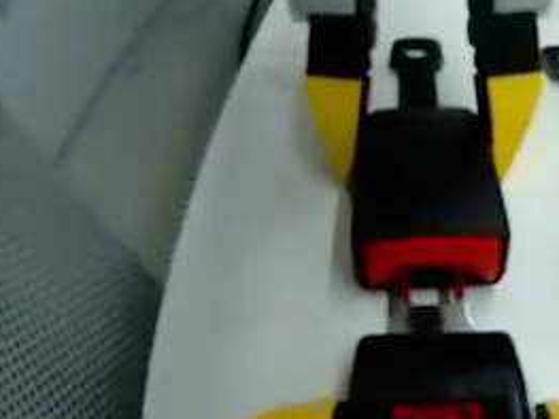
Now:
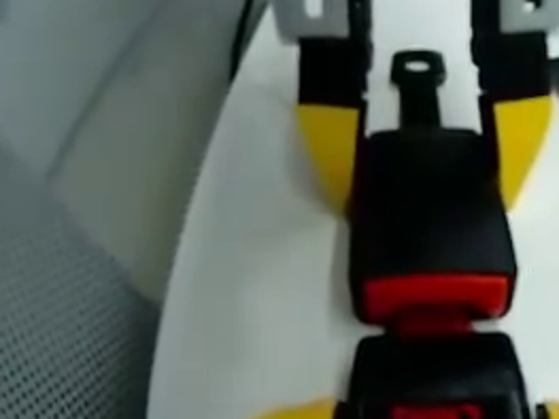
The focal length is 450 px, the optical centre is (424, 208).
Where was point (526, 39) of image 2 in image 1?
[517, 19]
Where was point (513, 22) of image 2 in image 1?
[506, 4]
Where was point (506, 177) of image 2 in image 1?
[499, 149]
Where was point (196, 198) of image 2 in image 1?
[204, 173]
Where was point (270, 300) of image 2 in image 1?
[273, 266]
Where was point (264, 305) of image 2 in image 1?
[267, 270]
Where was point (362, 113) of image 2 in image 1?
[365, 88]
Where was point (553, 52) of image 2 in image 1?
[545, 37]
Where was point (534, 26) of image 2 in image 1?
[525, 7]
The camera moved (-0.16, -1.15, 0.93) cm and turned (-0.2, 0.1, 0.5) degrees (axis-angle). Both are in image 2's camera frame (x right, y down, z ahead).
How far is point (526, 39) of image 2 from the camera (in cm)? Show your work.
Match in image 1: (517, 19)
Lens distortion: too large to triangulate
Depth ≈ 13.2 cm
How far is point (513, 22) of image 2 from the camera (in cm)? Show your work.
Match in image 1: (506, 4)
Lens distortion: too large to triangulate
Depth ≈ 12.9 cm
